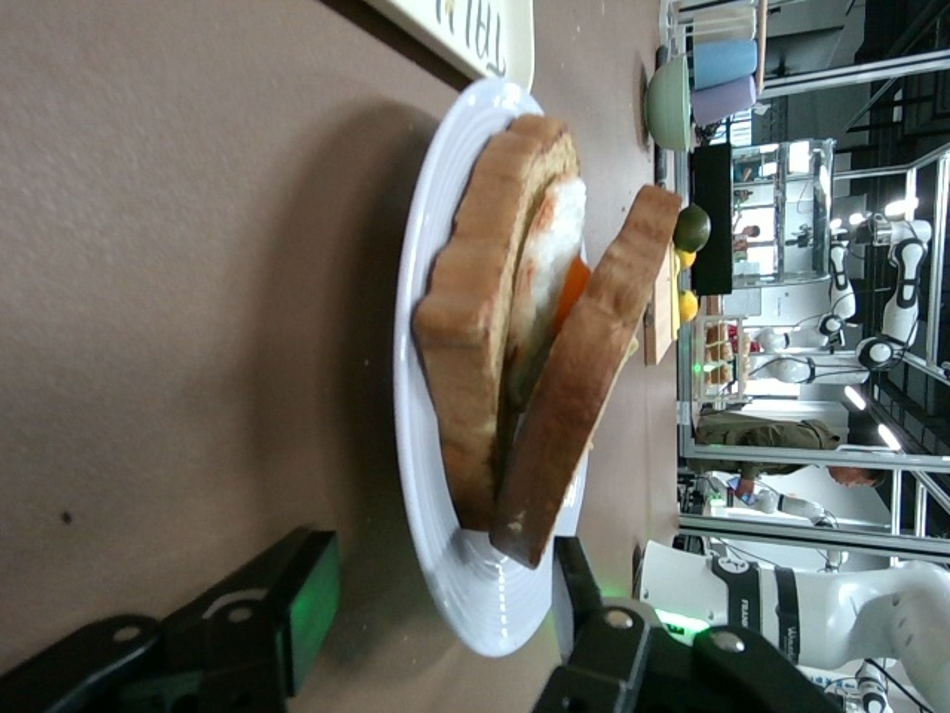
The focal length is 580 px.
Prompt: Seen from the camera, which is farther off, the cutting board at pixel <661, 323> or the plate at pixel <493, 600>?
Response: The cutting board

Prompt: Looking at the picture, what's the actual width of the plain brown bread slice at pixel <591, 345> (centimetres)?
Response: Approximately 1.9 cm

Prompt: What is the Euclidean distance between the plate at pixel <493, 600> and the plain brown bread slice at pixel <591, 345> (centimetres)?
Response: Approximately 10.3 cm

